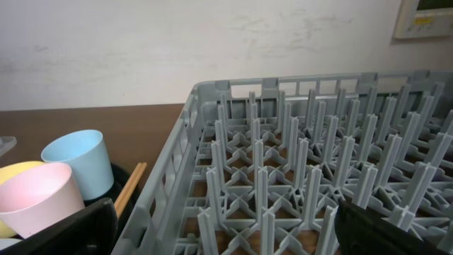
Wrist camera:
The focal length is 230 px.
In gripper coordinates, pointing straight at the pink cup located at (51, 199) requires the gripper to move down.
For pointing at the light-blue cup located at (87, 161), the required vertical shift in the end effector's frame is down.
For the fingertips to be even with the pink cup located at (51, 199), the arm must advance 11 centimeters.
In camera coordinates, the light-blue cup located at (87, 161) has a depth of 31 centimeters.
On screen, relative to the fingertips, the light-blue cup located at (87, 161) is higher.
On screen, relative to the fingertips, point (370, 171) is higher.
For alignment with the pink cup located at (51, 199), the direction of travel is left.
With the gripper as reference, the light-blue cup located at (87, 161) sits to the left.
